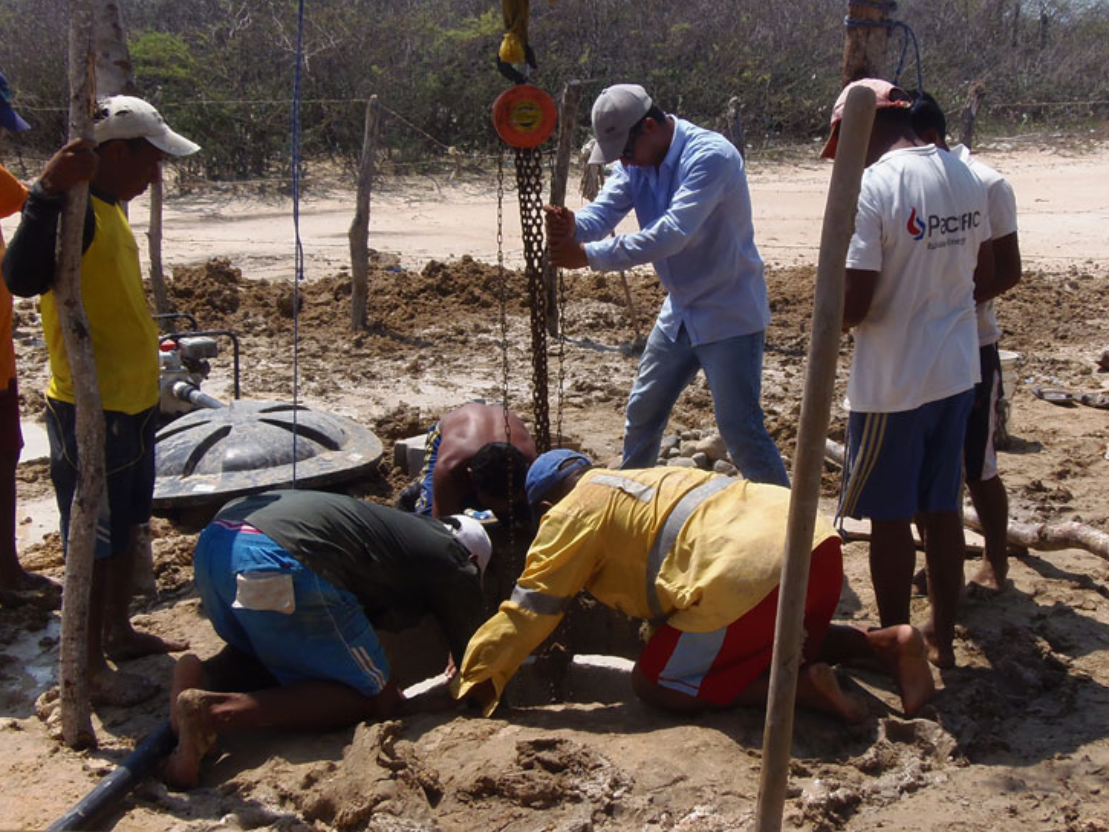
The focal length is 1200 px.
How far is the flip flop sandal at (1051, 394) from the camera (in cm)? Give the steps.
Endpoints: (1031, 391), (1077, 400)
Actual size ≈ 28.9 cm
Size in the image = √((1077 - 1031)² + (400 - 391)²) = 47 px
Depth = focal length × actual size / size in the image = 1200 × 28.9 / 47 = 737.9 cm
